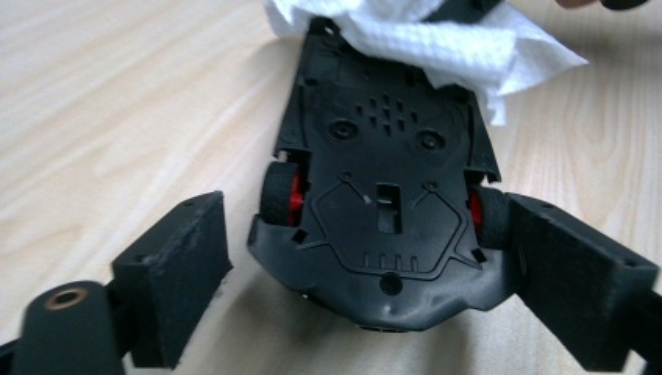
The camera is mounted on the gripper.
Q1. Find the depth of point (617, 119). (in metres) Use a full sentence.
A1. The distance between the camera and point (617, 119) comes out to 0.171 metres.

Q2. How much distance separates the camera from the black toy car located at (383, 194)? (in metres) Use a full sentence.
A2. The distance between the camera and the black toy car located at (383, 194) comes out to 0.087 metres.

Q3. Find the depth of point (81, 132). (in metres) Use a full sentence.
A3. The range from the camera to point (81, 132) is 0.143 metres.

